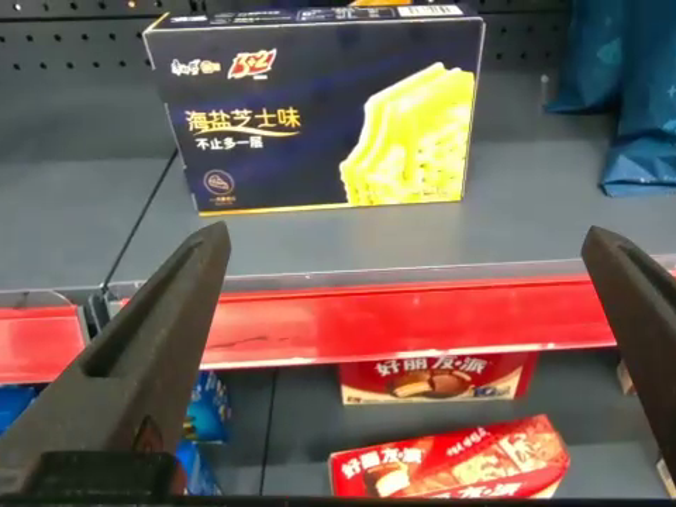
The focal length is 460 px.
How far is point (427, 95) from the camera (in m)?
0.232
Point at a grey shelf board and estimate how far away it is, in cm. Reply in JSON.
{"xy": [514, 227], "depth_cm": 25.4}
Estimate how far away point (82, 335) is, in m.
0.237
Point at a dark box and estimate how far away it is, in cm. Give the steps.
Pixel: (317, 96)
Edge pixels: (167, 115), (474, 101)
Size in the image = √((474 − 167)² + (115 − 101)²) = 307 px
True size ≈ 15.6 cm
Depth = focal length × true size ÷ size in the image = 460 × 15.6 ÷ 307 = 23.4 cm
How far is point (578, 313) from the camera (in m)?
0.235
